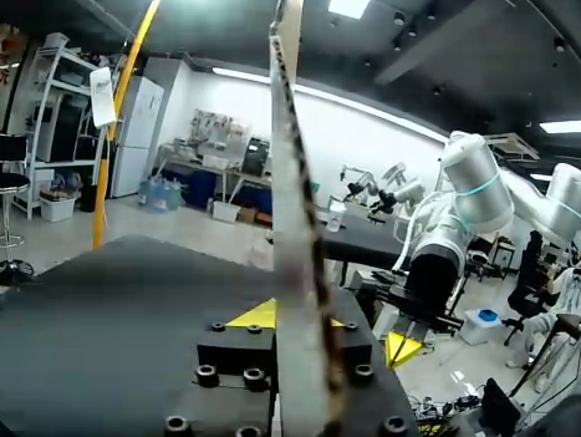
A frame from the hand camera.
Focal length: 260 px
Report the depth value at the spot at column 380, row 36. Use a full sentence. The distance from the camera to the spot at column 380, row 36 comes out to 3.0m.
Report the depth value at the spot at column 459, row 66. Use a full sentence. The distance from the camera to the spot at column 459, row 66 comes out to 2.9m.
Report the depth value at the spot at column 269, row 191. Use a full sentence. The distance from the camera to the spot at column 269, row 191 comes out to 4.5m.
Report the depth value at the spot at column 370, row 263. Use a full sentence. The distance from the camera to the spot at column 370, row 263 comes out to 1.3m.
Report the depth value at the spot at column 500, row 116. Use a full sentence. The distance from the camera to the spot at column 500, row 116 comes out to 3.8m.
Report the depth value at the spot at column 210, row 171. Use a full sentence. The distance from the camera to the spot at column 210, row 171 comes out to 4.3m.
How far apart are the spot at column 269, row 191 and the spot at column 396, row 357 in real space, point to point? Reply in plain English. Straight-line distance, the spot at column 269, row 191 to the spot at column 396, row 357: 4.3m.
